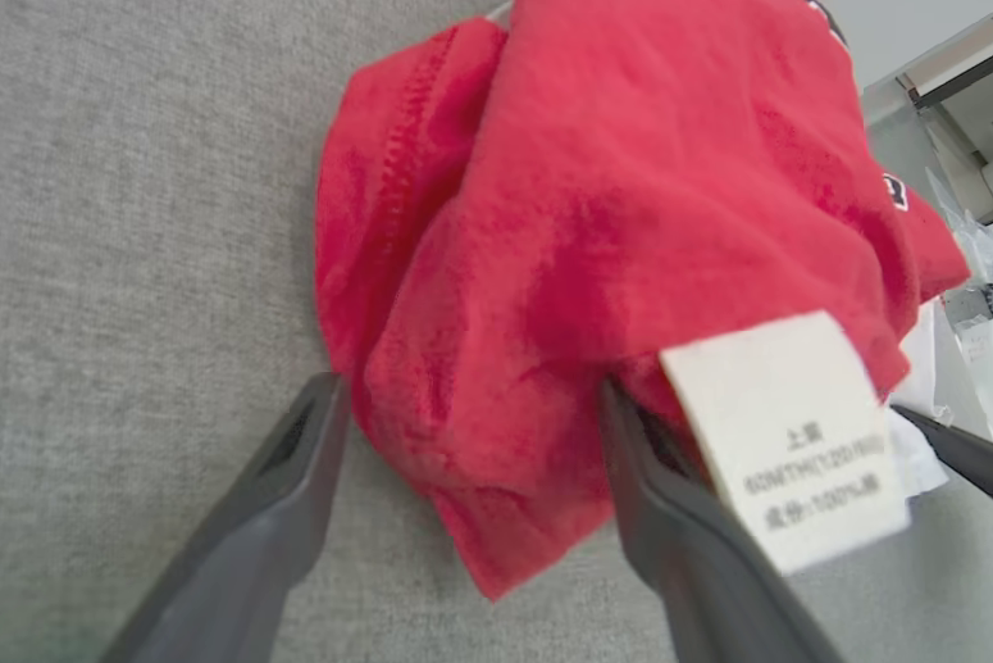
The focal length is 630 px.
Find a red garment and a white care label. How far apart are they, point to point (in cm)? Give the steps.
Red garment: at (604, 198), depth ~ 9.1 cm
White care label: at (775, 390), depth ~ 8.4 cm
Gap across the image ~ 3.5 cm
Depth gap = 9.1 - 8.4 = 0.7 cm
Distance = sqrt(gap across the image**2 + depth gap**2) = sqrt(3.5**2 + 0.7**2) = 3.6 cm
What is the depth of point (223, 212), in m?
0.117
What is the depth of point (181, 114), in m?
0.118
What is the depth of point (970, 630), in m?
0.331
